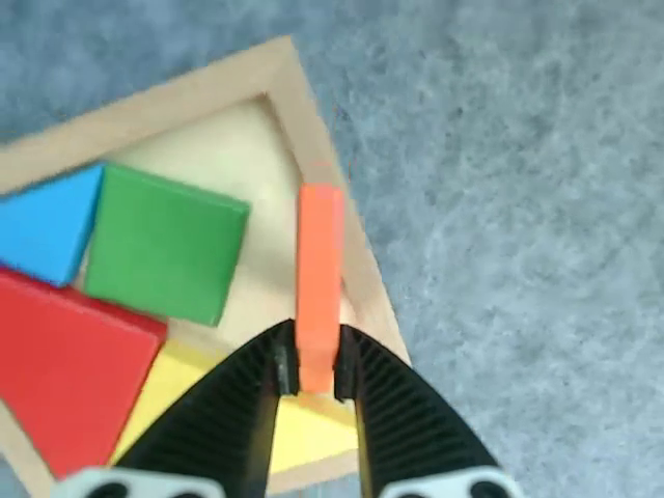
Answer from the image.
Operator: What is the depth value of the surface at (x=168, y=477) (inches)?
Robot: ~3in
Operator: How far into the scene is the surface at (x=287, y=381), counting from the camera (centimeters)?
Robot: ~11cm
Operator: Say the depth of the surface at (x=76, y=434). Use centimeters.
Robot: ~13cm
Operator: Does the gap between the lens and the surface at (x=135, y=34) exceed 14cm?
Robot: No
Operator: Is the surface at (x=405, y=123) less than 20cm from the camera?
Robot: Yes
